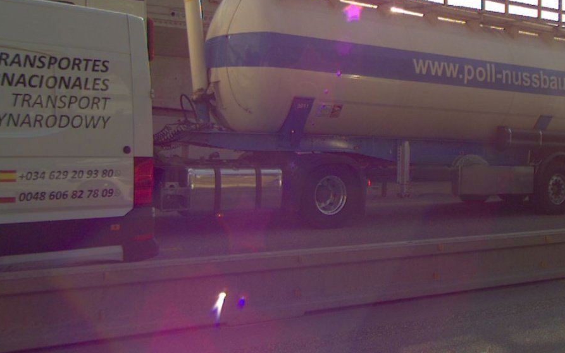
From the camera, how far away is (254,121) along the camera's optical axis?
9936mm

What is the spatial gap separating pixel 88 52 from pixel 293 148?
5.33 m

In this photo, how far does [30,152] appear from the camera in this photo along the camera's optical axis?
510cm

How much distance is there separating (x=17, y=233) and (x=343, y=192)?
6084mm

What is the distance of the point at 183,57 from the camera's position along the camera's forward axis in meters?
5.75

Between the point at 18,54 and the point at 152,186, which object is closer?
the point at 18,54

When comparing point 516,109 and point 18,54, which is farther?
point 516,109

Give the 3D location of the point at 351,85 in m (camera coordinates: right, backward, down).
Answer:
(1.11, -9.95, -1.42)

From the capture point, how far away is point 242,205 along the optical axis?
9.32 metres

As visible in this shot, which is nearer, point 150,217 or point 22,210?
point 22,210

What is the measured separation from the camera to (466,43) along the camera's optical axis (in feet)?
36.5

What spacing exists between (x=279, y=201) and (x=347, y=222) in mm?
1151

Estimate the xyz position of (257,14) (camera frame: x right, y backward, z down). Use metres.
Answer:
(-0.39, -9.61, -2.44)

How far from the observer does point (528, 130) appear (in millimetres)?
12046

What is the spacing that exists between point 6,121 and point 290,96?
5.08 meters

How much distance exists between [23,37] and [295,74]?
4.91m

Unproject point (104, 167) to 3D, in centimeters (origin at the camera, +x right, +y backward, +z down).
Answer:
(-152, -539, -8)

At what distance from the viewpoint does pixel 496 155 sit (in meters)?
12.4

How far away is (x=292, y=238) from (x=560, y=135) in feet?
23.3

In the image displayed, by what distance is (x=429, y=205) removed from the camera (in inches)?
497

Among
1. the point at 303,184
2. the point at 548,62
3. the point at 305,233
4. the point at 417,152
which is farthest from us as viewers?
the point at 548,62

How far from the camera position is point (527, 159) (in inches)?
501

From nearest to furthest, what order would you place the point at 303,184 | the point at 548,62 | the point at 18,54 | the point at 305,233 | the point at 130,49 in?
the point at 18,54, the point at 130,49, the point at 305,233, the point at 303,184, the point at 548,62
